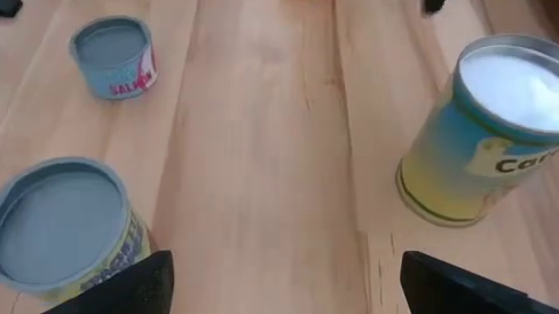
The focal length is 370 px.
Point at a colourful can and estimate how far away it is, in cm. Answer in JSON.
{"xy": [112, 50], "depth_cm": 29.7}
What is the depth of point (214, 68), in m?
0.32
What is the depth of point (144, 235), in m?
0.19
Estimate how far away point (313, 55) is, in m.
0.33
